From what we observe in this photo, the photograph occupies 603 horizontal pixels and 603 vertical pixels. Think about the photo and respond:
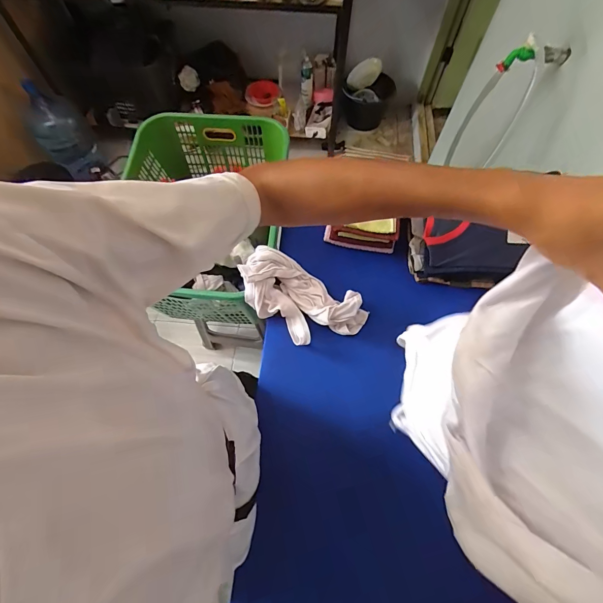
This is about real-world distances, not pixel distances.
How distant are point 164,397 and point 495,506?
0.999 feet

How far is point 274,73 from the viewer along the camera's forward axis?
187.7cm

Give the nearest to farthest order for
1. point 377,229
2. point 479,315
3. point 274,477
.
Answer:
point 479,315, point 274,477, point 377,229

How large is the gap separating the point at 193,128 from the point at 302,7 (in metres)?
0.901

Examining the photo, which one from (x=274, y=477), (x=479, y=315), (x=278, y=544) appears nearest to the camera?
(x=479, y=315)

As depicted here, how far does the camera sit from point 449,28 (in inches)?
66.24

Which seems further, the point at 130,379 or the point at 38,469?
the point at 130,379

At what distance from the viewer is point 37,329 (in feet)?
0.617

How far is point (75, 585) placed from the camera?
16.7 centimetres

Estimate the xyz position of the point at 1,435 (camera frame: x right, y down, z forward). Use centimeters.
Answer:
(-14.5, 6.5, 15.8)

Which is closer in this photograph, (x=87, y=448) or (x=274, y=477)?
(x=87, y=448)

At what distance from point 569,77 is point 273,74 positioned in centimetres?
157.9

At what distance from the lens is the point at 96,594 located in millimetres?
176

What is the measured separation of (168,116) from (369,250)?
28.00 inches

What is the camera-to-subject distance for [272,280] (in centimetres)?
69.9

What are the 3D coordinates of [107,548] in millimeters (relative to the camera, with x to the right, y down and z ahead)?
(-112, 143, 188)

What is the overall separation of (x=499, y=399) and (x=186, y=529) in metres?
0.349

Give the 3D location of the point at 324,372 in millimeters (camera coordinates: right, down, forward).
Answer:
(49, 151, 696)

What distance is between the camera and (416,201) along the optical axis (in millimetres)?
274

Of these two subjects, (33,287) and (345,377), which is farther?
(345,377)

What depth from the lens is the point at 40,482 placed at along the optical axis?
16.2cm

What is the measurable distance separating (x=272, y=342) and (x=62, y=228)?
1.754 ft

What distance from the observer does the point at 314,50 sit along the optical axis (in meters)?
1.759
